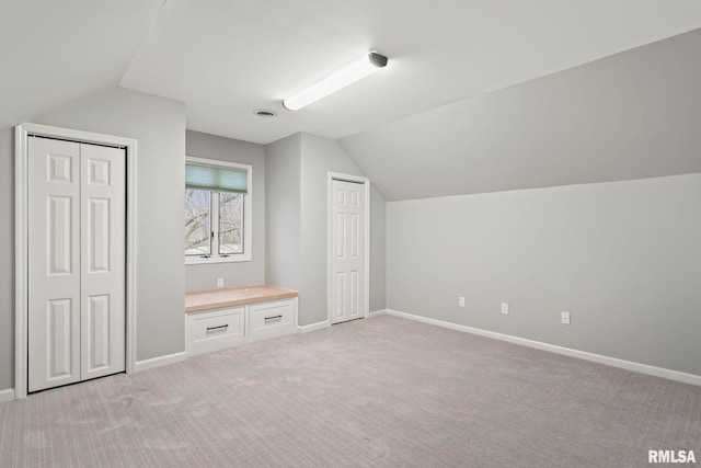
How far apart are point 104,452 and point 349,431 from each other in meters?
1.44

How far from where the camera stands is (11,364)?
2.74 metres

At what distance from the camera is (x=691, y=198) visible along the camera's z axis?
3098 mm

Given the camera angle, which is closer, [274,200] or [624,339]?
[624,339]

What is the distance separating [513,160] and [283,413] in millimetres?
3278

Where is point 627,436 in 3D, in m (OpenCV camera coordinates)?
(1.71, 1.25, 2.26)

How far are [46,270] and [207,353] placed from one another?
5.31 feet

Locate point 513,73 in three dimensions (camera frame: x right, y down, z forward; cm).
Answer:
(129, -127, 291)

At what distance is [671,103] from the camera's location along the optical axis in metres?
2.75

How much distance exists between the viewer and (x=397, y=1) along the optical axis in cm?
204

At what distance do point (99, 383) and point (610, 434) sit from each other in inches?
150

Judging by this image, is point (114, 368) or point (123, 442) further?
point (114, 368)

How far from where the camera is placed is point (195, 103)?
141 inches

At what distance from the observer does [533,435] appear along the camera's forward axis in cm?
228

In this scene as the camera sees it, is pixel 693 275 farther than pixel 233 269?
No

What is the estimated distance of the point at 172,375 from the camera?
324 cm

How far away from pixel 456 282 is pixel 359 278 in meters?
1.34

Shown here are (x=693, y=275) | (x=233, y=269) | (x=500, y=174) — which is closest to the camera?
(x=693, y=275)

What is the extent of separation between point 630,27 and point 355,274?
388cm

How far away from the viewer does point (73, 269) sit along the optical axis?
3016 mm

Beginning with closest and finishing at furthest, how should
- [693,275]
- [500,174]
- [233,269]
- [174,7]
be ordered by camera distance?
[174,7] → [693,275] → [500,174] → [233,269]

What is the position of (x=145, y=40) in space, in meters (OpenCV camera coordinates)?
(-1.36, -1.28, 2.42)

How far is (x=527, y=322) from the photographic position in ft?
13.5
